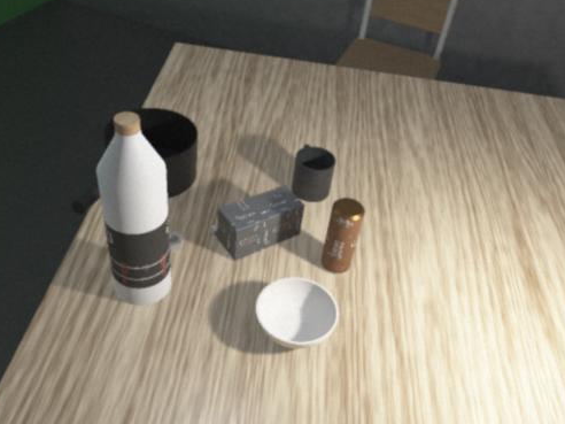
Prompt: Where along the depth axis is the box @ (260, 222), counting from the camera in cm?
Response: 93.6 centimetres

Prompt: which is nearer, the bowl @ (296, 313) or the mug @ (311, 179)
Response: the bowl

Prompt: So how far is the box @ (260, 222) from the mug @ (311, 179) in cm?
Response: 17.5 centimetres

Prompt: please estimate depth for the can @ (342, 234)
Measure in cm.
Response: 89.9 centimetres

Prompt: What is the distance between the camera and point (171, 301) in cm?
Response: 88.6 centimetres

